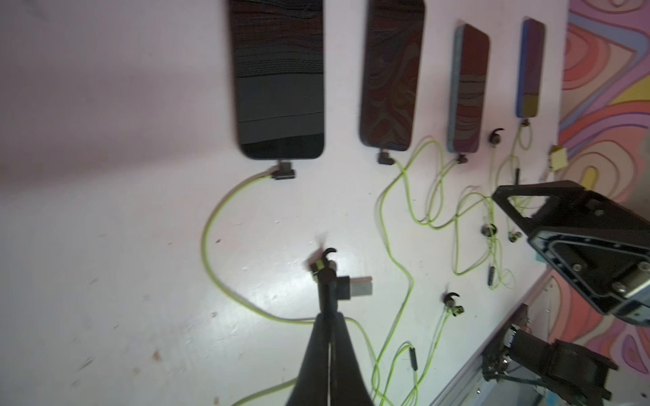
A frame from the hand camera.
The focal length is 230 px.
### Can you tell me whether point x=297, y=152 or the plug near x=346, y=288 is closer to the camera?
the plug near x=346, y=288

### Depth estimate for point x=352, y=363, please. No need to be exact.
roughly 68 mm

### please estimate depth for point x=152, y=183
No need to be exact.
roughly 142 mm

### the depth at point x=478, y=192? No need to be exact.
roughly 364 mm

### What is the distance between the camera and point x=593, y=254? No need to be exact.
roughly 187 mm

### Is point x=168, y=60 out past 70 mm from the camera?
yes

### Give the depth of point x=299, y=120 relative to the camera. No need to be exact.
roughly 182 mm

